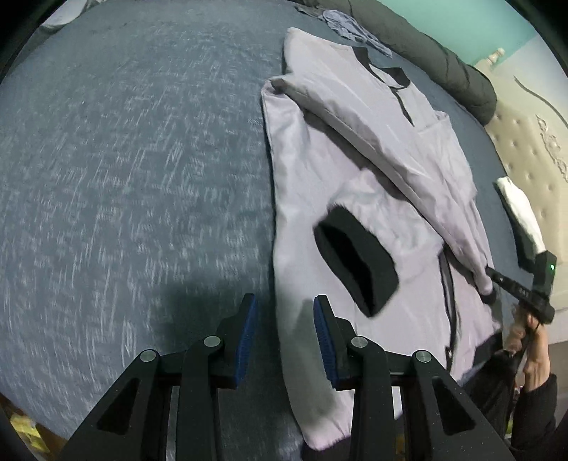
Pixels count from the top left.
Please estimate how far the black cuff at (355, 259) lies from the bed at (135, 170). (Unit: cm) 20.7 cm
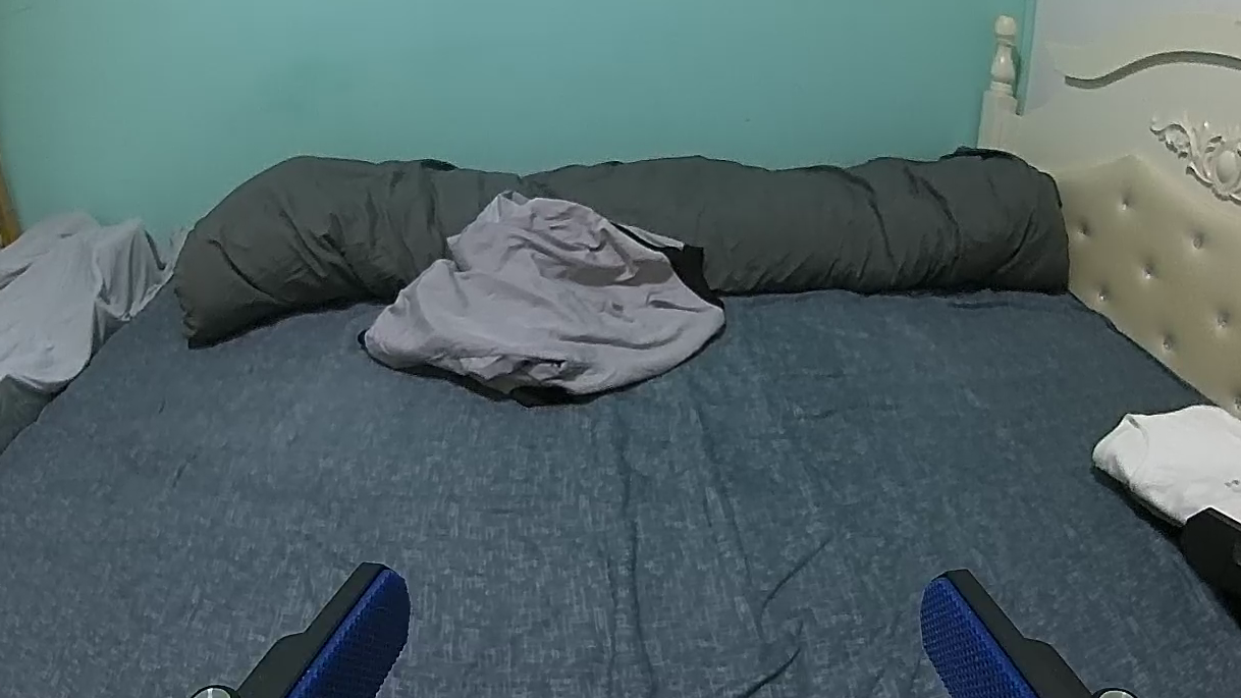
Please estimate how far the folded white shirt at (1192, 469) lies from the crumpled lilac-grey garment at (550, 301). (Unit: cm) 88.6 cm
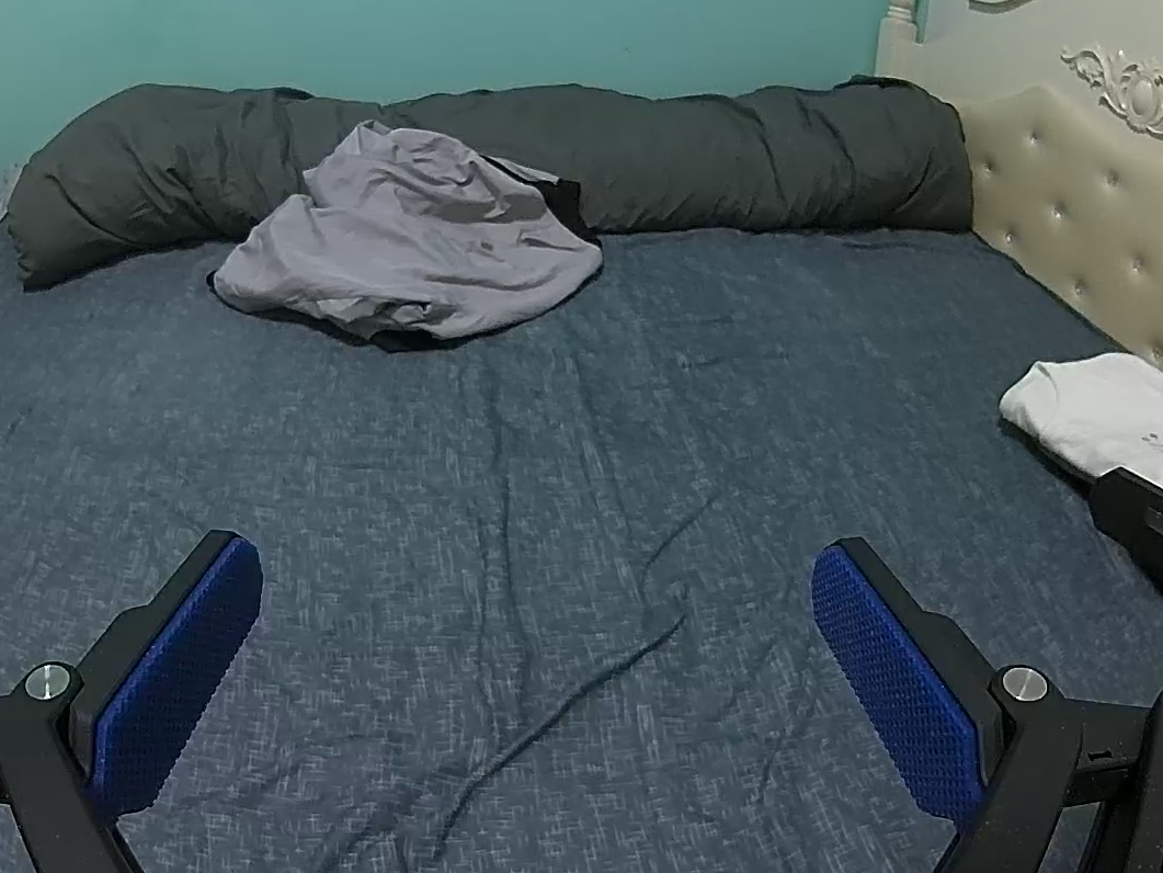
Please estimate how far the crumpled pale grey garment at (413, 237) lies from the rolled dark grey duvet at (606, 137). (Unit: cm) 43.0 cm
